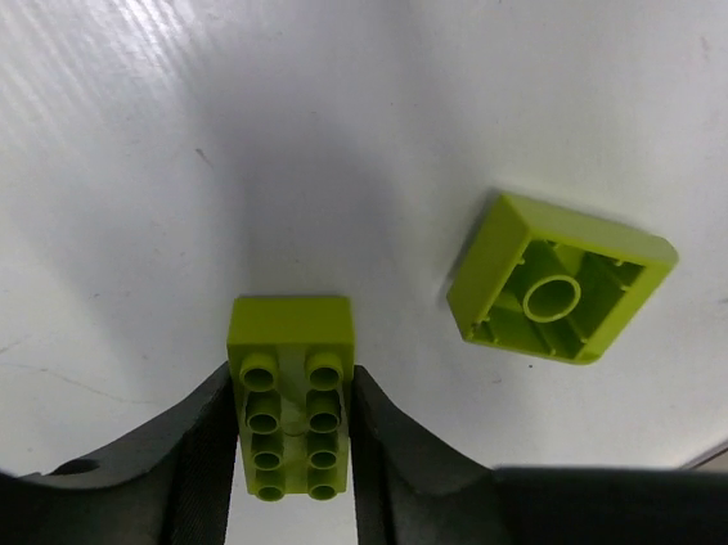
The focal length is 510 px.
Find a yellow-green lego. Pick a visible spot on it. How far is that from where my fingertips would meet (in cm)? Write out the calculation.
Where the fingertips would meet: pixel (294, 371), depth ≈ 14.9 cm
Yellow-green lego: pixel (552, 279), depth ≈ 10.9 cm
Ahead = object depth - fingertip depth = 10.9 - 14.9 = -4.0 cm
Right of the fingertips ≈ 5.8 cm
Down from the fingertips ≈ -2.5 cm
Straight-line distance = √(ahead² + right² + down²) = √((-4.0)² + 5.8² + (-2.5)²) = 7.5 cm
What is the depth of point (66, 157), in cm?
11.2
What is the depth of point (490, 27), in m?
0.10
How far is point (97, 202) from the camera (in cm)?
11.9
